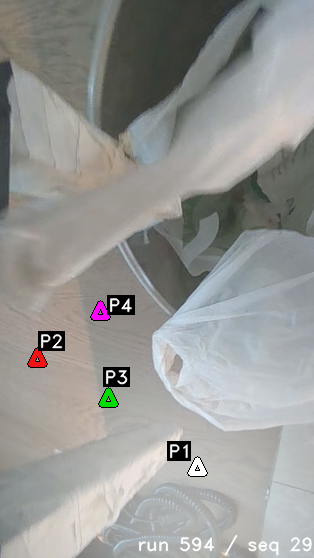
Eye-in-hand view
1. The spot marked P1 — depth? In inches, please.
It's 24.7 inches away.
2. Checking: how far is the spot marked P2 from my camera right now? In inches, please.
Roughly 26.6 inches.
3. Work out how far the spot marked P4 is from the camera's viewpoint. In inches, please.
The camera is 22.1 inches from the spot marked P4.
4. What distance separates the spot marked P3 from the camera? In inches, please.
Maybe 25.3 inches.
